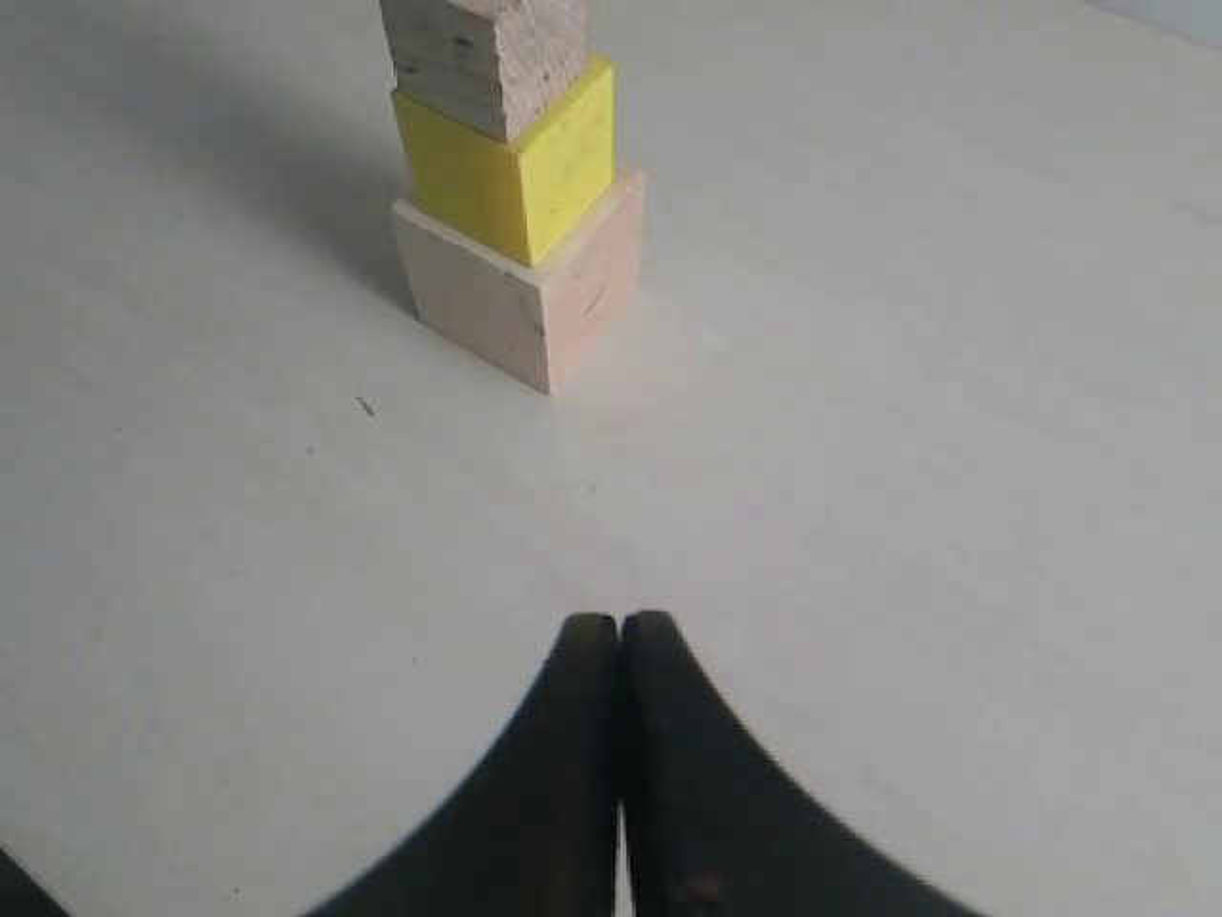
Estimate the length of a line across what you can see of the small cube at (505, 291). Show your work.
Physical size ≈ 10.7 cm
Opposite edges: (417, 306), (637, 271)
Size in pixels = √((637 − 417)² + (306 − 271)²) = 223 px
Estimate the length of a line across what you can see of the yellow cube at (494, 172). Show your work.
Physical size ≈ 8.2 cm
Opposite edges: (414, 185), (614, 153)
Size in pixels = √((614 − 414)² + (185 − 153)²) = 203 px
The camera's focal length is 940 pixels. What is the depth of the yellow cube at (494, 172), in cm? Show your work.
Depth = focal length × physical size ÷ size in pixels = 940 × 8.2 ÷ 203 = 38.0 cm
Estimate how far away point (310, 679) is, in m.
0.375
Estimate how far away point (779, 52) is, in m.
0.570
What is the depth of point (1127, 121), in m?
0.541
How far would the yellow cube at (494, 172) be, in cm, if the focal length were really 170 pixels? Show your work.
Depth = focal length × physical size ÷ size in pixels = 170 × 8.2 ÷ 203 = 6.9 cm
